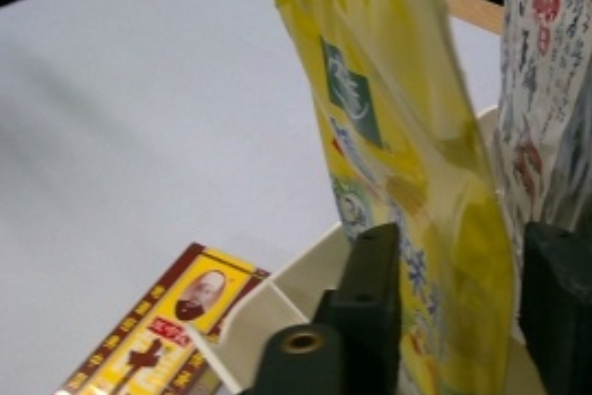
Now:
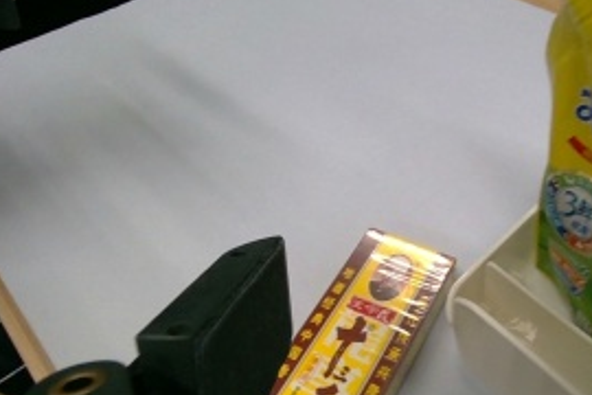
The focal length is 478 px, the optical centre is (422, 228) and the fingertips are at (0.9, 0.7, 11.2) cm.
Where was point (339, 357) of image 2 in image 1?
[124, 384]
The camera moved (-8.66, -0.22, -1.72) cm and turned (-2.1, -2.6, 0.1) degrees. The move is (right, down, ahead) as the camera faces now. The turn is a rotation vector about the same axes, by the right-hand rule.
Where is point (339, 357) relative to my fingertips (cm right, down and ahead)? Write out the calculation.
In image 1: (124, 384)
Lens distortion: small
Corrected for the turn = (124, 384) rotated by (2.1, 2.6, -0.1) degrees = (157, 361)
Parallax in x = 157 − 339 = -182 px
Pixels from centre = 157 − 422 = -265 px
Depth = (focal length × move right − pixels from centre × move ahead) / parallax = (478 × (-8.66) − (-265) × (-1.72)) / (-182) = (-4139.48 − 455.8) / (-182) = -4595.28 / (-182) = 25.2 cm
Right of the camera = (x − centre x) × depth / focal length = (339 − 422) × 25.2 / 478 = -4.4 cm
Down from the camera = (y − centre y) × depth / focal length = (357 − 228) × 25.2 / 478 = 6.8 cm
Offset = (right, down, depth) − fingertips = (-4.4, 6.8, 25.2) − (0.9, 0.7, 11.2) = (-5.3, 6.1, 14.0) cm
Between the fingers? no
